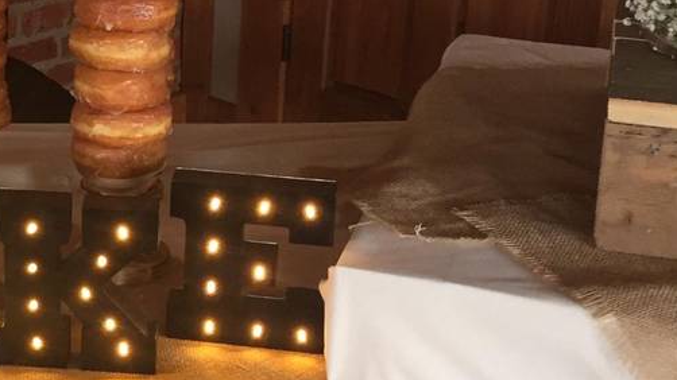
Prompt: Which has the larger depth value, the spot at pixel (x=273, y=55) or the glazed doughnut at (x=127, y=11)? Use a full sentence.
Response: Of the spot at pixel (x=273, y=55) and the glazed doughnut at (x=127, y=11), the more remote from the camera is the spot at pixel (x=273, y=55).

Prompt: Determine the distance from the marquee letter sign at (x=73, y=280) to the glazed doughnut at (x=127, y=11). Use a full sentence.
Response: As the crow flies, the marquee letter sign at (x=73, y=280) to the glazed doughnut at (x=127, y=11) is 0.25 metres.

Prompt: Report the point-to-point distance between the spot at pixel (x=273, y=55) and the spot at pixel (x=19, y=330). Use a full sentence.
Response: distance from the spot at pixel (x=273, y=55) to the spot at pixel (x=19, y=330) is roughly 3.16 metres

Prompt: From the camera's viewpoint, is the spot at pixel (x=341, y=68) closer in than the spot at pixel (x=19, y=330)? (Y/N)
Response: N

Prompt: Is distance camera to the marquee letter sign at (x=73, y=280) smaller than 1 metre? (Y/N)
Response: N

